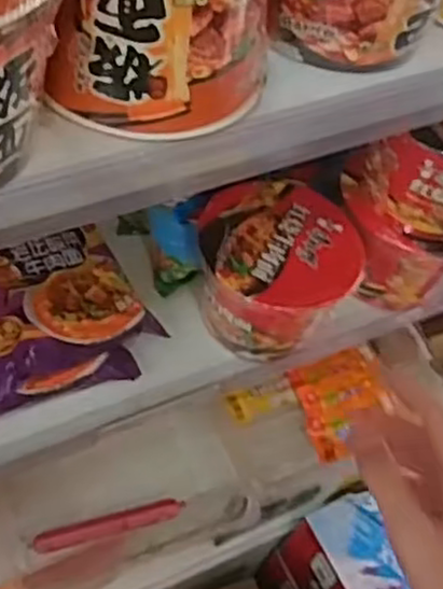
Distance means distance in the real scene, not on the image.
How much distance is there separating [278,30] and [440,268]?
308 millimetres

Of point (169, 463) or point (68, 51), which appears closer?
point (68, 51)

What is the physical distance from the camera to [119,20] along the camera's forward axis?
361 mm

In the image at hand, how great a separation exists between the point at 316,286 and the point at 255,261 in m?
0.05

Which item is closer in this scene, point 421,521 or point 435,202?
point 421,521

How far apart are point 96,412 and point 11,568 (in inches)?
11.49

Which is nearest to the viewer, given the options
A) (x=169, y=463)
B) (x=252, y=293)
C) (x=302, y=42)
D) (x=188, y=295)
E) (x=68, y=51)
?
(x=68, y=51)

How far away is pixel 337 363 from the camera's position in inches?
40.72

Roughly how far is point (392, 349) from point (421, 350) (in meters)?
0.04

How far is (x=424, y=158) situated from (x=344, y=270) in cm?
10.9

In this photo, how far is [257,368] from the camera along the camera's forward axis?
0.69 metres

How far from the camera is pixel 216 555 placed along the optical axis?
4.025 ft

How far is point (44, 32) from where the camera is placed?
0.32m

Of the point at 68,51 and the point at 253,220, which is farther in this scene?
the point at 253,220

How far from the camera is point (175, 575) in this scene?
1216 mm

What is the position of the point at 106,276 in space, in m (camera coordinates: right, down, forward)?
(-0.097, -0.016, 0.641)

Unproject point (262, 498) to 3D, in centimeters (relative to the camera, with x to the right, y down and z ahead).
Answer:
(4.1, 21.4, 86.7)

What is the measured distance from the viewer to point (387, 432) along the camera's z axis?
502 mm

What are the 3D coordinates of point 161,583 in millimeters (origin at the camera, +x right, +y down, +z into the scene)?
(-95, 425, 1212)

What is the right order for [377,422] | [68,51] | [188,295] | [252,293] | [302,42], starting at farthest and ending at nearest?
[188,295] > [252,293] > [377,422] > [302,42] > [68,51]

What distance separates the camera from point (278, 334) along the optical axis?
0.66 m

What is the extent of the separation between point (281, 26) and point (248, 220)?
21.6 cm

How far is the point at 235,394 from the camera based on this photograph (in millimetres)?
982
